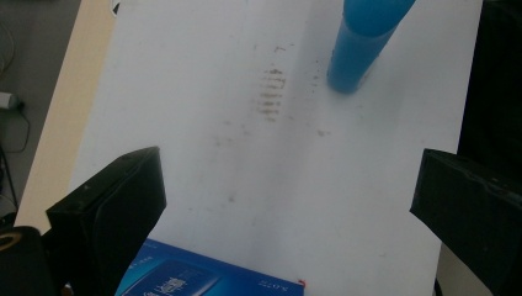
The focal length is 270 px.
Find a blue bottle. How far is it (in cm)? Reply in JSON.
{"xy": [372, 16], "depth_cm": 19.9}
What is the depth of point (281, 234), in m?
0.337
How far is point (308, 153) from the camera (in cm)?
34.4
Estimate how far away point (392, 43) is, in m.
0.346
